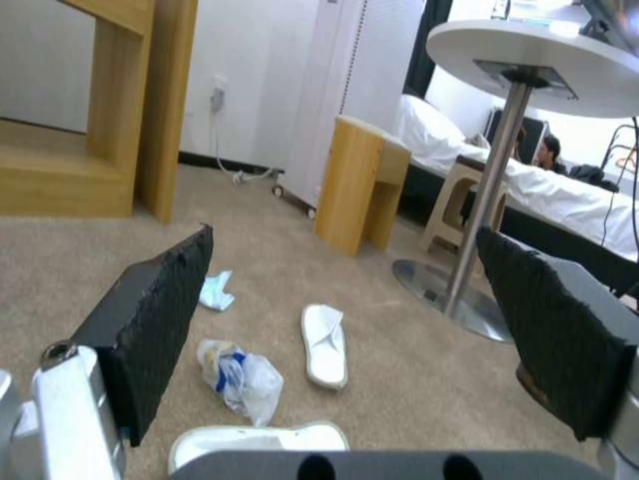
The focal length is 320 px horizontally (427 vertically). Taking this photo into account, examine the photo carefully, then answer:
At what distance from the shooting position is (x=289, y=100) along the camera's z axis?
2.134 meters

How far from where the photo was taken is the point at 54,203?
2.716ft

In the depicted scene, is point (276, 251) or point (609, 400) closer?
point (609, 400)

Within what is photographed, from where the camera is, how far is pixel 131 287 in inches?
3.06

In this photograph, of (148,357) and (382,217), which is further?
(382,217)

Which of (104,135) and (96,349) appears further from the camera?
(104,135)

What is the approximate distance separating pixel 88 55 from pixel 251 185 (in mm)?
841

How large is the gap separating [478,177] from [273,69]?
1.327 metres

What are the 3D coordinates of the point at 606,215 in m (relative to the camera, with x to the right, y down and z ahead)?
(1.613, -0.114, 1.797)

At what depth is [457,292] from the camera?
1343 millimetres

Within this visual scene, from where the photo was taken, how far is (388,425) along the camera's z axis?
62.7 cm

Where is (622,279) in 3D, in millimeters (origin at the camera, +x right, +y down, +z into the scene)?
(1775, 162, 1875)

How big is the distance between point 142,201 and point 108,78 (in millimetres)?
307

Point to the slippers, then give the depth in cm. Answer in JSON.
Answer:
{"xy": [325, 345], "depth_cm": 73.3}

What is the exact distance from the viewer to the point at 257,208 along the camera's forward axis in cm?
150.7

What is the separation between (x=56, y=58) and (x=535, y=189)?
8.362 ft

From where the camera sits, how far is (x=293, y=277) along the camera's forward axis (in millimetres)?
1029

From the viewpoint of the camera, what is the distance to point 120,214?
3.138 feet
